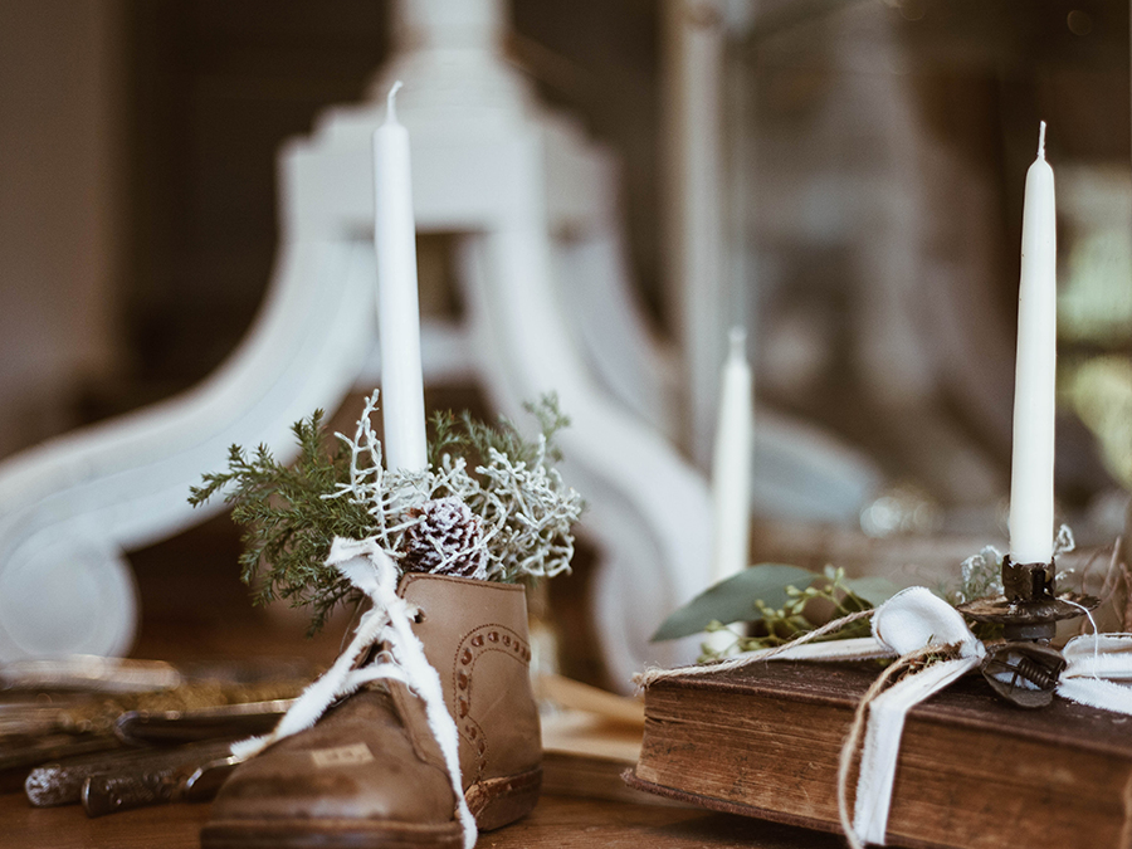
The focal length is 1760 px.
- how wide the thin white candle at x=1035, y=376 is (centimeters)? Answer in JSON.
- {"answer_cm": 1.3}
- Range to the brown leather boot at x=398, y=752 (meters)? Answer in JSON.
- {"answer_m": 0.561}
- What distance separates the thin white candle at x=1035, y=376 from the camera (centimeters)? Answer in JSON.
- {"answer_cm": 57.9}
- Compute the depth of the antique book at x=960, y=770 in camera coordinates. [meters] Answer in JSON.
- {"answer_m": 0.562}
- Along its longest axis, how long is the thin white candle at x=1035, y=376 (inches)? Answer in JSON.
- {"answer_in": 5.7}
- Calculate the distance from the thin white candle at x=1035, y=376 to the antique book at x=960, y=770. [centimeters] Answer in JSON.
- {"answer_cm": 13.1}
